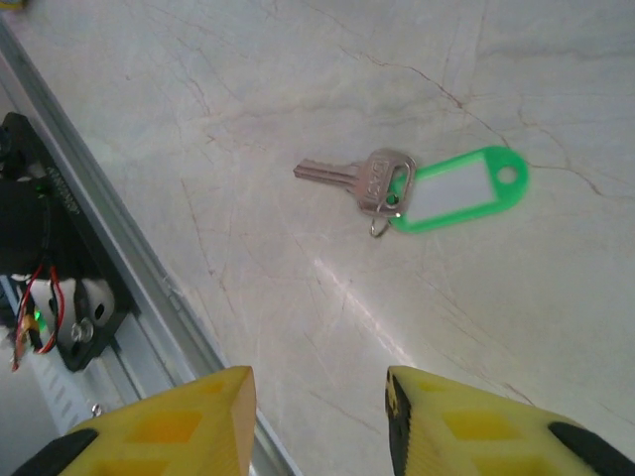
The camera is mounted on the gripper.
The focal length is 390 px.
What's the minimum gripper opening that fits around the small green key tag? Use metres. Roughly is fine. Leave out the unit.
0.02
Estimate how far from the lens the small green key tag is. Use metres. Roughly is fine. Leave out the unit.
0.13
